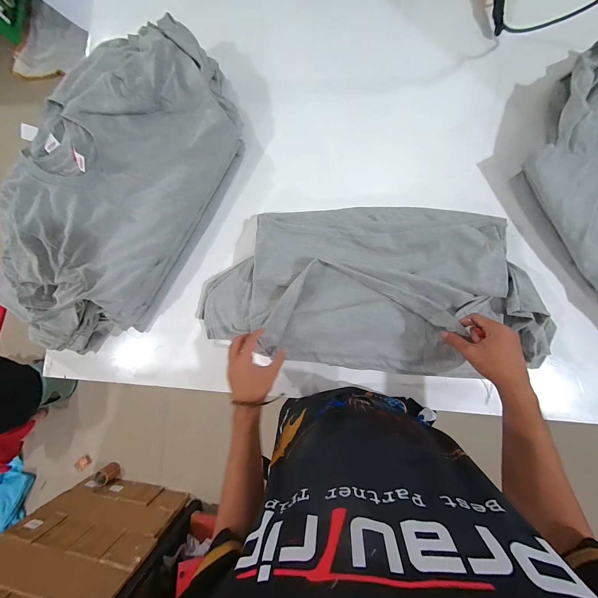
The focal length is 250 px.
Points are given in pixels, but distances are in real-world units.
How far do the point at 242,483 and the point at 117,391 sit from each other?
146.2 centimetres

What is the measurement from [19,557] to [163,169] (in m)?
1.56

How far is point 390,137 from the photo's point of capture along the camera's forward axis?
620mm

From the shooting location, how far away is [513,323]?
1.590 feet

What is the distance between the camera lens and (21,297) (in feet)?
1.65

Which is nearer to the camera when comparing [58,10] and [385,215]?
[385,215]

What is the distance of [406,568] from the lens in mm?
189

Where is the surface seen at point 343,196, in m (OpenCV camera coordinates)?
(0.115, -0.264, 0.656)

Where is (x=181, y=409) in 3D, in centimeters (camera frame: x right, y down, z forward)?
(-68.6, 64.4, 148.2)

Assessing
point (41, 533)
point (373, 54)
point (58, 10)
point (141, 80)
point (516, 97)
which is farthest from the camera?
point (58, 10)

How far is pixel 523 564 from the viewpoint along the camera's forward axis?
18.2 cm

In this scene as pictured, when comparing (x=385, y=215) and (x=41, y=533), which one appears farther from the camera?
(x=41, y=533)

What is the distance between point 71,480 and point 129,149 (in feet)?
6.15

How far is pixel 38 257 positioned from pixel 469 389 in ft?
2.98

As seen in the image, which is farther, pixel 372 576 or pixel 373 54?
pixel 373 54

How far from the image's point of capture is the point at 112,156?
20.55 inches

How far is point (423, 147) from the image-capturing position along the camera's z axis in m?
0.60

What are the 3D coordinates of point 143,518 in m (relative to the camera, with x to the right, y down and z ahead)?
(-0.732, 1.036, 1.196)

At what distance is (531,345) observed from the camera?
18.89 inches

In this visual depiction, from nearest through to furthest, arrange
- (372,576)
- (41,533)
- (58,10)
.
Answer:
(372,576), (41,533), (58,10)

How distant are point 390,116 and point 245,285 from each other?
0.55 meters

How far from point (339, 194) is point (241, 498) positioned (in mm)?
664

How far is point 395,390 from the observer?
1.808 feet
